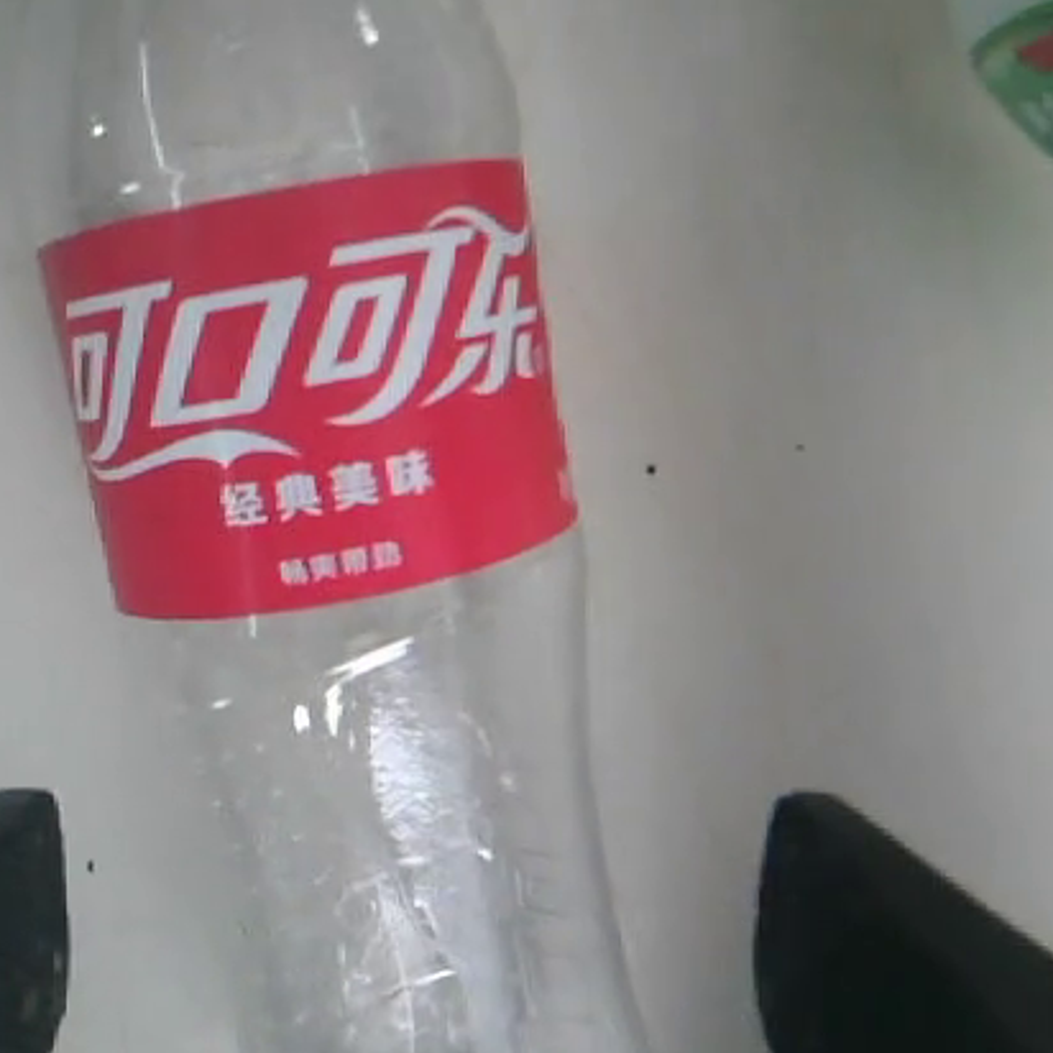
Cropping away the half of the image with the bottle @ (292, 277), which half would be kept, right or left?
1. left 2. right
2
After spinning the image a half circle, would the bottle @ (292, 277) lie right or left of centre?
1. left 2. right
2
